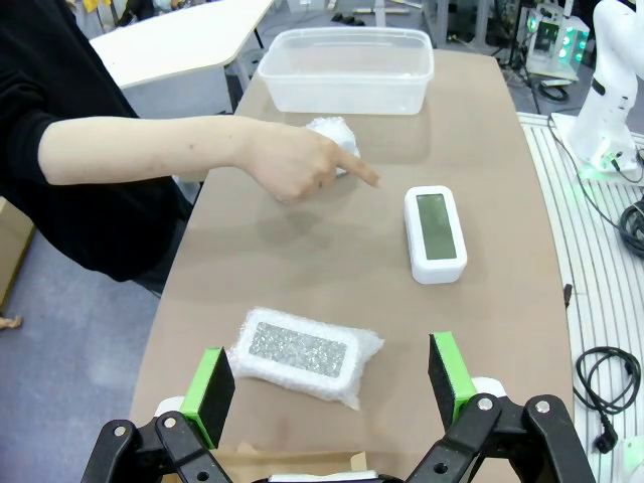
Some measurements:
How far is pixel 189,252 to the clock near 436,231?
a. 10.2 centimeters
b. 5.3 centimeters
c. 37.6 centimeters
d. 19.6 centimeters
c
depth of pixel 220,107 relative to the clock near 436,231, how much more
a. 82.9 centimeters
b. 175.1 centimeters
b
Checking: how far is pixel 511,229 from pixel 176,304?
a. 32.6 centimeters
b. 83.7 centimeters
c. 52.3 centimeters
c
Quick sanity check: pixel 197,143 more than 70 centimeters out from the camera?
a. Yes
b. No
b
